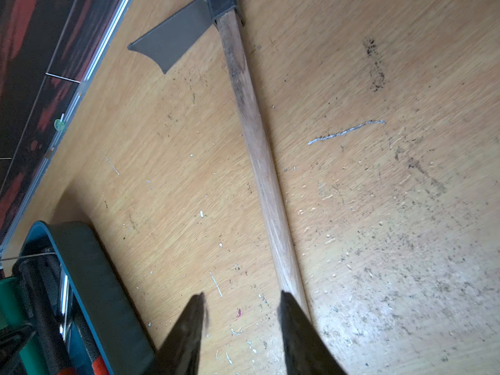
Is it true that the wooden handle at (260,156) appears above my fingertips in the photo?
yes
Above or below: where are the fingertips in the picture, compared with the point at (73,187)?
below
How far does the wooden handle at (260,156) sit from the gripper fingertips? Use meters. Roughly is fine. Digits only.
0.14
